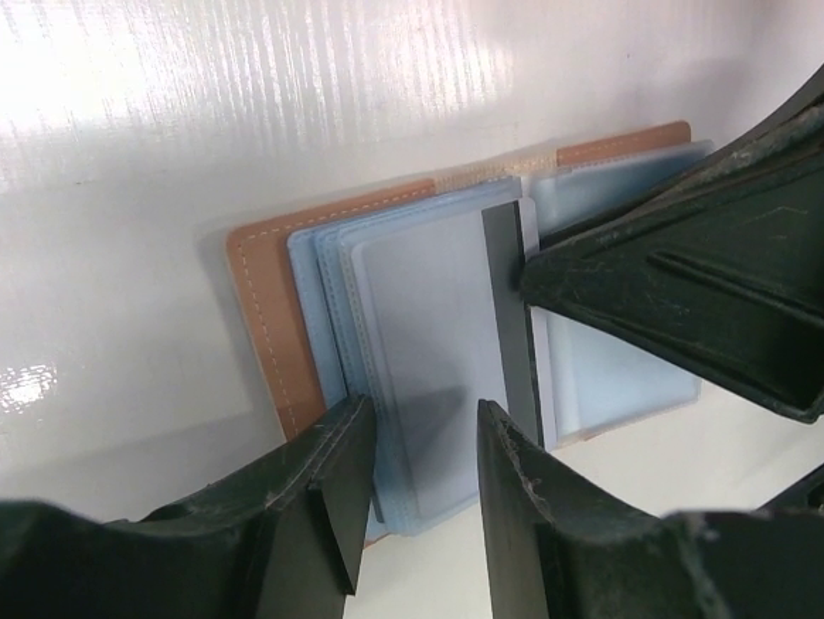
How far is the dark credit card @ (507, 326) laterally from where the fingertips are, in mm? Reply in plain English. Measured left/right from the fingertips, the dark credit card @ (507, 326) sits 26 millimeters to the right.
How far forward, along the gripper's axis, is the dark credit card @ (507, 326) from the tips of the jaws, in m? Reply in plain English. The fingertips would come level with the dark credit card @ (507, 326) after a forward move of 0.027 meters.
